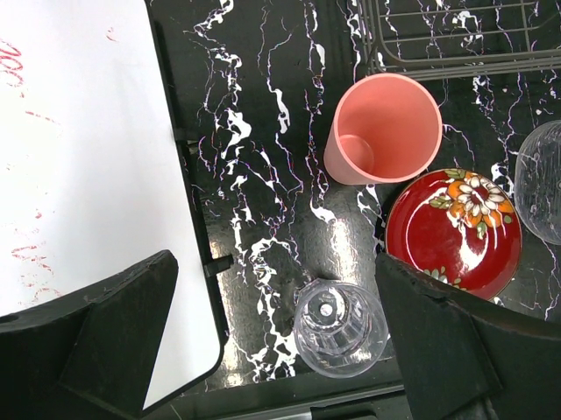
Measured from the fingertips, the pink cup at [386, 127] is 245 millimetres away.
